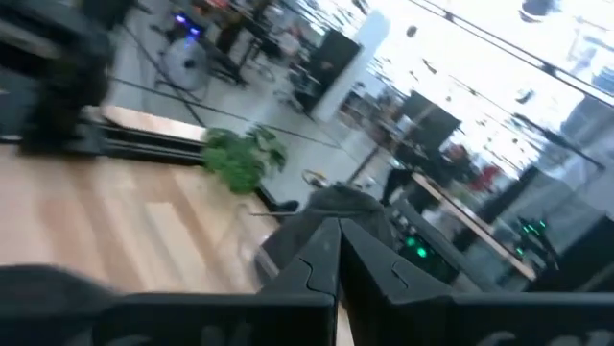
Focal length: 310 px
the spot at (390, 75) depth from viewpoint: 4.0 m
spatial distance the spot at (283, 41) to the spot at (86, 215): 4.4 m
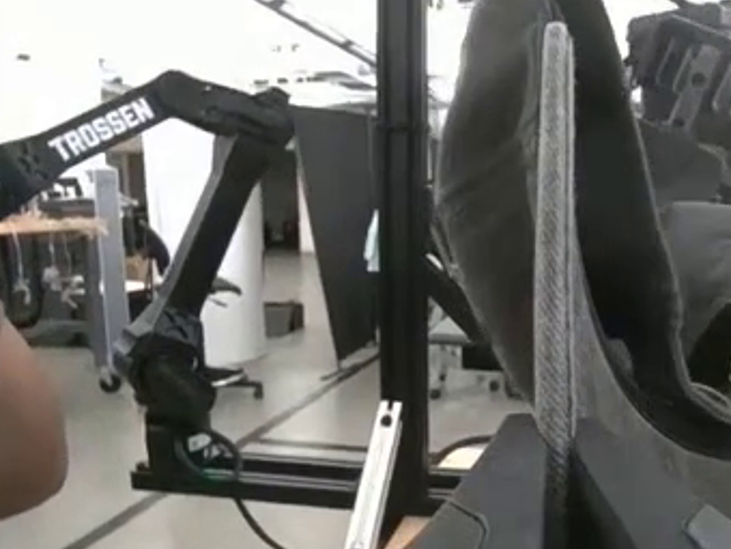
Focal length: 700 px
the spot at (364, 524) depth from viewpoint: 0.6 m
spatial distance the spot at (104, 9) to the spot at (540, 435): 4.9 m
